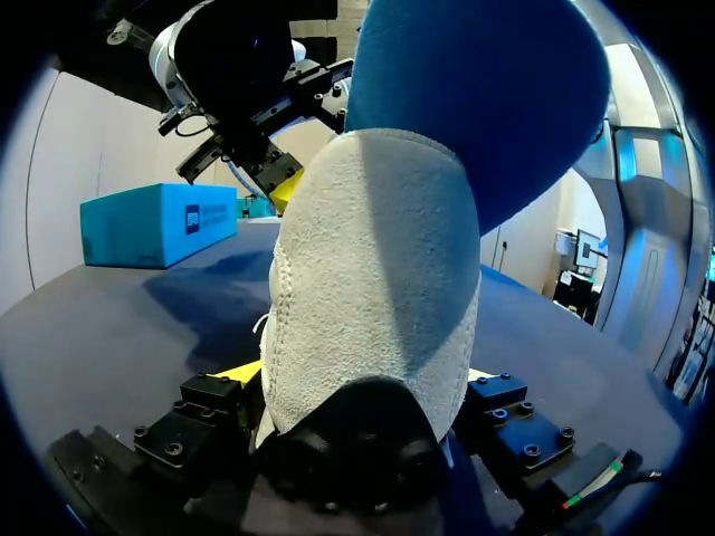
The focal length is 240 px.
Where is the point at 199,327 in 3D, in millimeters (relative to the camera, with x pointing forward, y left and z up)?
(173, 138, -48)

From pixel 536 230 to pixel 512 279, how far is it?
240.9 centimetres

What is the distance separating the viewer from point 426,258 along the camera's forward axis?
0.176ft

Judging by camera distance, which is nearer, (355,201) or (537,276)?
(355,201)

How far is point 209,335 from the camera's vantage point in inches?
6.52

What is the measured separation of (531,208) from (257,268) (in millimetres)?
2713

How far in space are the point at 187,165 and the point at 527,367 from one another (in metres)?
0.289

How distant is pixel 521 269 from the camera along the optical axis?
216.4cm

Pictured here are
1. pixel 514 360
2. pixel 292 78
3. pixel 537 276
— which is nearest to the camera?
pixel 292 78

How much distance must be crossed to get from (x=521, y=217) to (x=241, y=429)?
2733 millimetres

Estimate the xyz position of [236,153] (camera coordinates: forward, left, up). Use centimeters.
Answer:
(11.6, 7.2, 7.3)

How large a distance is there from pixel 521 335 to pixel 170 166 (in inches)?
111.30

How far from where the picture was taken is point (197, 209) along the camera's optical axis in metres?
0.387

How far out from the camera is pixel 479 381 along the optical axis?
73 mm

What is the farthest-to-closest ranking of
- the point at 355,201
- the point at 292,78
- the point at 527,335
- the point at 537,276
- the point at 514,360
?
1. the point at 537,276
2. the point at 527,335
3. the point at 514,360
4. the point at 292,78
5. the point at 355,201

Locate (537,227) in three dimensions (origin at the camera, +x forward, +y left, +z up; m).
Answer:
(2.014, -2.031, 0.517)

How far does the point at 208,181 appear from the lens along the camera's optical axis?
7.285 ft

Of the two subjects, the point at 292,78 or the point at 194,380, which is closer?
the point at 194,380

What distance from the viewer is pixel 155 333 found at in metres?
0.148

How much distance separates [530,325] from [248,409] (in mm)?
293

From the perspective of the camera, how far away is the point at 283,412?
0.055 meters

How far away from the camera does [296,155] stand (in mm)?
2153

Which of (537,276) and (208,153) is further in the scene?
(537,276)
